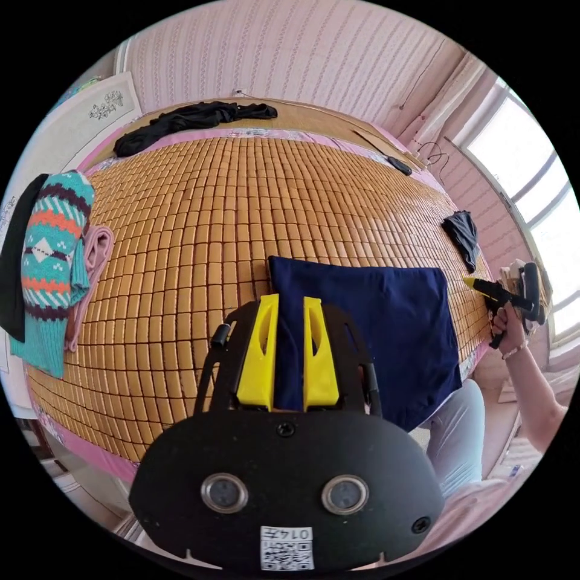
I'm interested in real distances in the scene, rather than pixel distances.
the spot at pixel (436,220) to the spot at pixel (151,363) straight line = 112cm
estimated depth of the spot at pixel (318,179) = 46cm
estimated 3D distance, the spot at pixel (243,202) to the spot at pixel (318,179) = 26cm
lens-to-spot at pixel (436,220) distance = 60cm
deeper object, the spot at pixel (269,238) vs the spot at pixel (344,148) = The spot at pixel (344,148)
